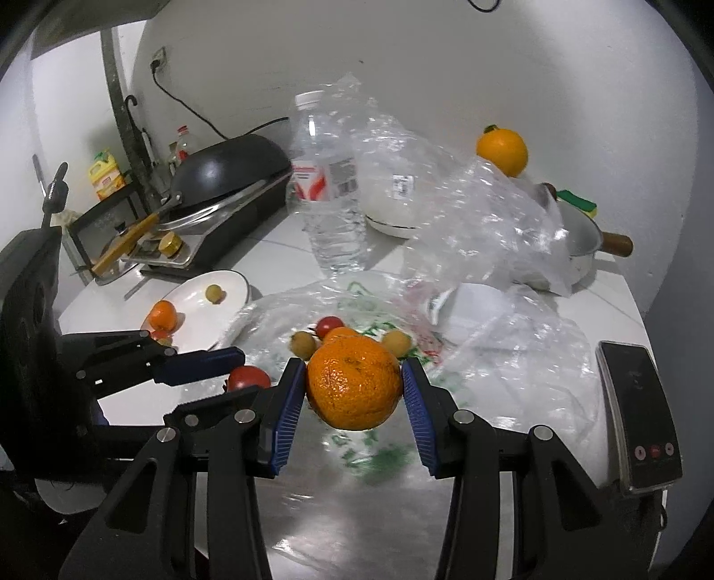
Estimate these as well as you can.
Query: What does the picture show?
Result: It shows a kitchen-like table with a wok on a stove, a clear plastic bottle, crumpled plastic bags, a white plate and several small fruits, with gripper jaws in front.
Query: Check if the point at x=404, y=192 is closer to camera than the tangerine at pixel x=354, y=387. (Y/N)
Result: N
Query: how far apart the tangerine at pixel x=354, y=387 and the point at x=422, y=66
Result: 0.581 meters
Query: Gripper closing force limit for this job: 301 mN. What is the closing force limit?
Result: The closing force limit is 301 mN.
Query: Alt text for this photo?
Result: A black gripper holds a piece of orange fruit above a cluttered white table.
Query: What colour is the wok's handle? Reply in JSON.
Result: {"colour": "brown"}
